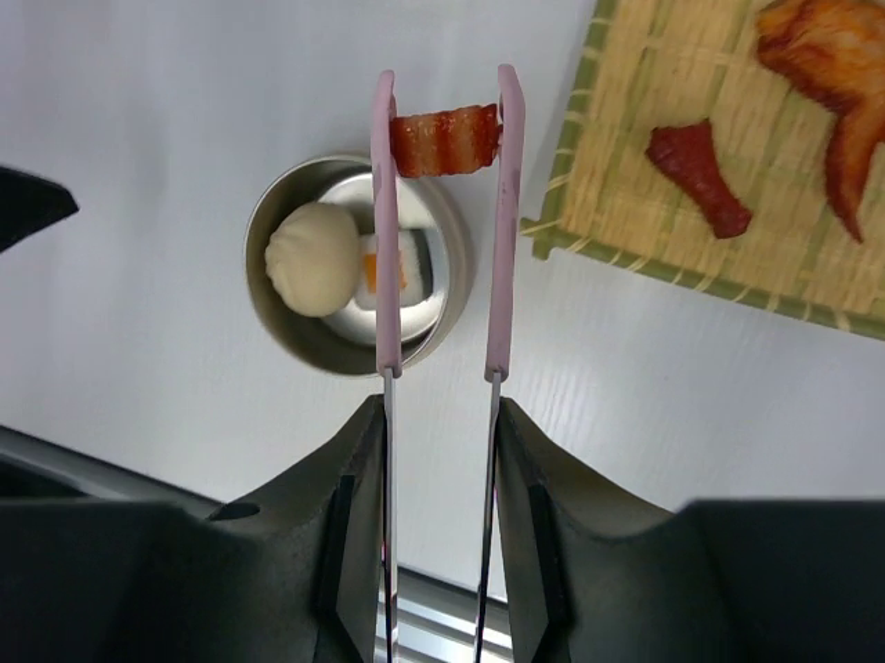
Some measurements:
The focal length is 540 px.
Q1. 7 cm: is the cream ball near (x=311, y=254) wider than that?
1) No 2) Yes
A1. 1

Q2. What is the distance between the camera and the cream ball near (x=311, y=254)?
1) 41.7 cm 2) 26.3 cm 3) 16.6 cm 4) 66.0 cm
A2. 2

